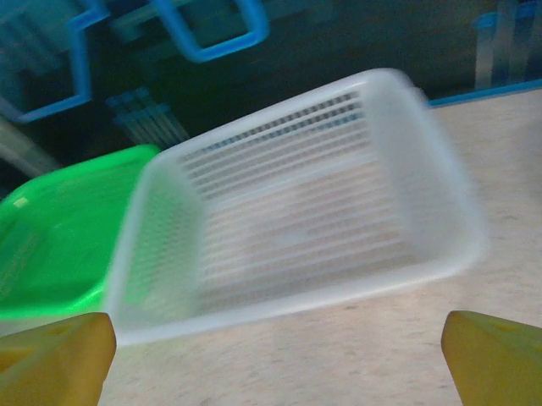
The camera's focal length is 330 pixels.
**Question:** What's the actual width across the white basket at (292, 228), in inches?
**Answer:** 14.0 inches.

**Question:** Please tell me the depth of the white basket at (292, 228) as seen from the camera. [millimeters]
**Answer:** 419 millimeters.

